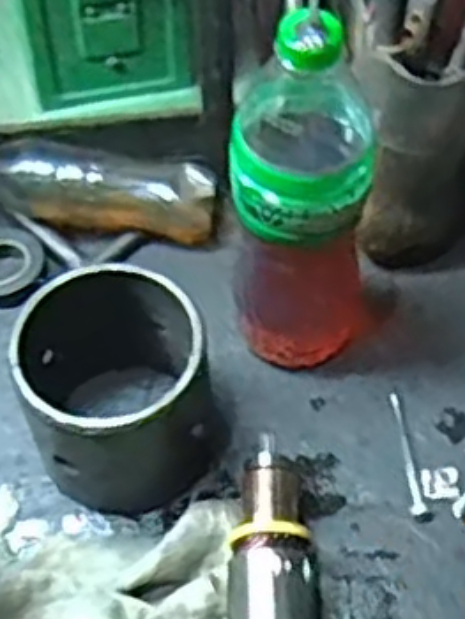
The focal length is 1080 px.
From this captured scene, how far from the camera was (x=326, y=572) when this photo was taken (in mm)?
648

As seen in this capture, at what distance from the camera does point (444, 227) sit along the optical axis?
2.436 feet

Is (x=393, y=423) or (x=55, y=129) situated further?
(x=55, y=129)

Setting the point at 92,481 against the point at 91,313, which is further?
the point at 91,313

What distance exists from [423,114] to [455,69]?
39 millimetres

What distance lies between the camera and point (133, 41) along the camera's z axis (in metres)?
0.882

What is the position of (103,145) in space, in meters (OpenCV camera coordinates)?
(-0.091, -0.116, 0.766)

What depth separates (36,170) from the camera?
2.467 ft

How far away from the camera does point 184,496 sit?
672mm

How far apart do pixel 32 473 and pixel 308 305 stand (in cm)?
20.4

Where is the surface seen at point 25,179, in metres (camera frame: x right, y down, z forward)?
(-0.142, -0.090, 0.751)

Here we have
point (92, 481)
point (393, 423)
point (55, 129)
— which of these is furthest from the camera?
point (55, 129)

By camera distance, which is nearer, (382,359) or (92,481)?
(92,481)

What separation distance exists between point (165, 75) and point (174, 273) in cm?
22.0

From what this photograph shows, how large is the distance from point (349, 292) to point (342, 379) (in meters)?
0.062

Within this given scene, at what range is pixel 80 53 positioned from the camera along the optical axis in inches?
34.66

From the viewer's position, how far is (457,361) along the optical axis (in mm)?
733

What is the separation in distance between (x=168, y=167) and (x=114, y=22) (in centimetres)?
17.5

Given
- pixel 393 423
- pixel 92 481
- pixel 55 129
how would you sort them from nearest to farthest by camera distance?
pixel 92 481 < pixel 393 423 < pixel 55 129

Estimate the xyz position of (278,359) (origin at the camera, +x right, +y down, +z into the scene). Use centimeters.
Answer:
(3.1, 3.4, 72.0)

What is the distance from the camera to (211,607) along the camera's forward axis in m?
0.614

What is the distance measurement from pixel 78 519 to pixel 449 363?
267 millimetres

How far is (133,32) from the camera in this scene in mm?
874
